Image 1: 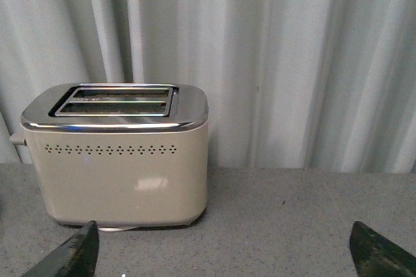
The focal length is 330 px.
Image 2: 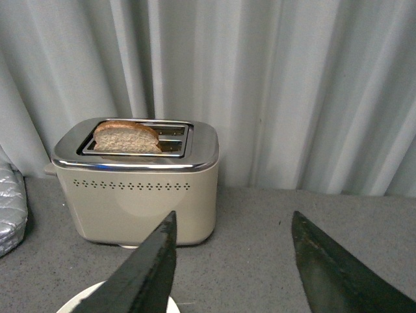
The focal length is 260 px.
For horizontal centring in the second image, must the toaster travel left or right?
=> right
